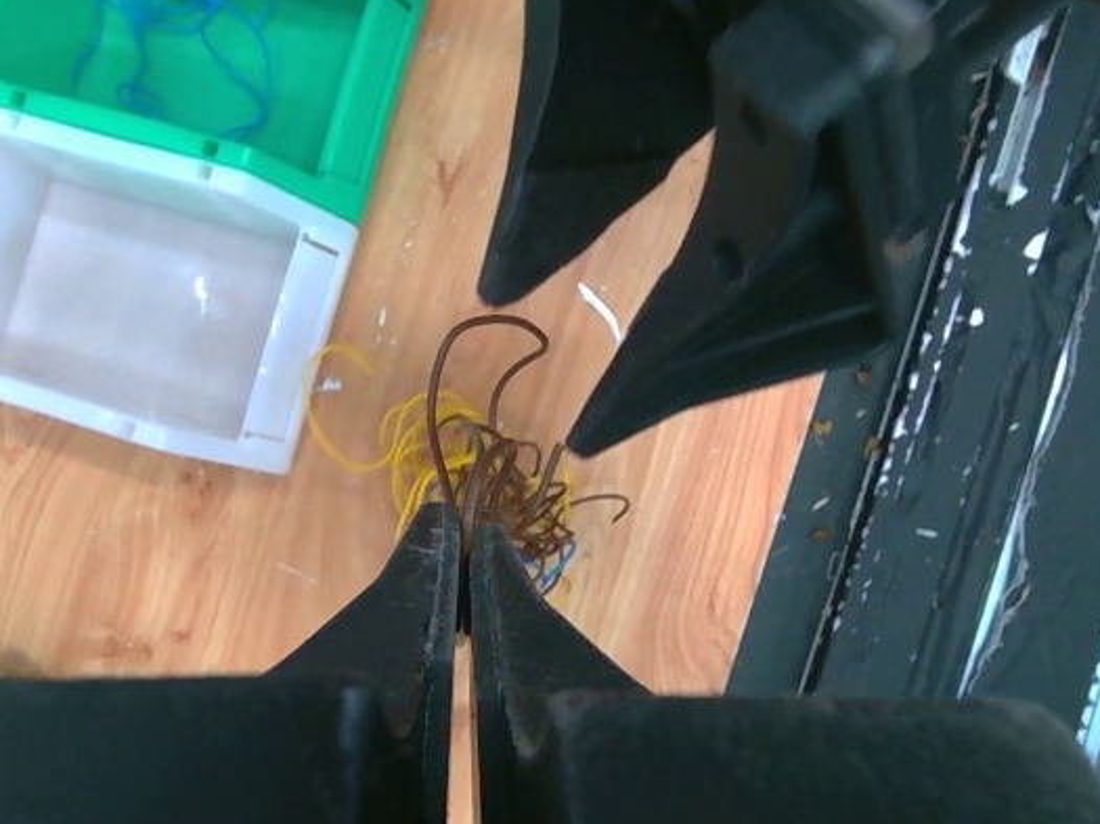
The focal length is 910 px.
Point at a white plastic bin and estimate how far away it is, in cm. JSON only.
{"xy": [116, 279], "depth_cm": 45.7}
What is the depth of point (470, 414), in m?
0.44
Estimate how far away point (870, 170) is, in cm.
14.3
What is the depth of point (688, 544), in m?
0.43
